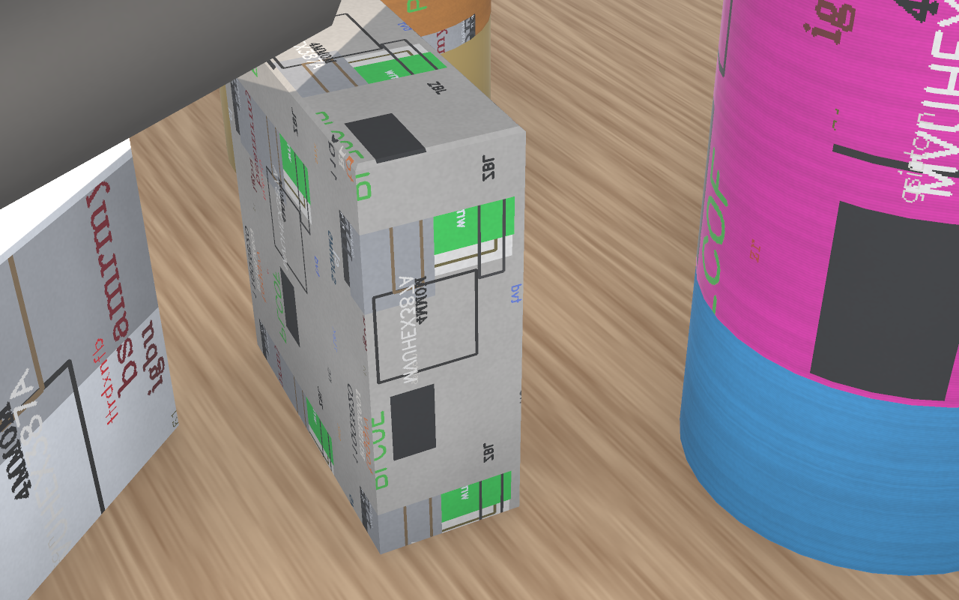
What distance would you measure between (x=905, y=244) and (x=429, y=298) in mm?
77

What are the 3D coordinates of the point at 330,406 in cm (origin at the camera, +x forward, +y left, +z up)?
(25.5, 2.9, -2.0)

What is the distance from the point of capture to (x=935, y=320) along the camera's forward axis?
213 mm

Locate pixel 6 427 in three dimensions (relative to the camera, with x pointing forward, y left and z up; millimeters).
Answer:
(224, 80, -22)

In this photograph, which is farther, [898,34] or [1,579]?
[1,579]

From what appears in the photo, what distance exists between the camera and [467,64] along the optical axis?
13.74 inches

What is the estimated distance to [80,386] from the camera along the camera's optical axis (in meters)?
0.242

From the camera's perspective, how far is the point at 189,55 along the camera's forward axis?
0.404 ft

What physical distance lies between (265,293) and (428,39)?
89mm

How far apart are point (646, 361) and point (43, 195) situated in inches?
5.44

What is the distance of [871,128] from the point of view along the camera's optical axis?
0.654ft

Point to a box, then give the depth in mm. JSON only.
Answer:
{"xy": [388, 268], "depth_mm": 215}

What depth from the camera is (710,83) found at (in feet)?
1.364

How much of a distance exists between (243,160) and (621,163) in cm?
13.7

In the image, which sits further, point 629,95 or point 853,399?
point 629,95

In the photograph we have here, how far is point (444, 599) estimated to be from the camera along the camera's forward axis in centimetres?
24.1

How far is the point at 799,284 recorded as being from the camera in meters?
0.221

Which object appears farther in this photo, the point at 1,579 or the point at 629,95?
the point at 629,95
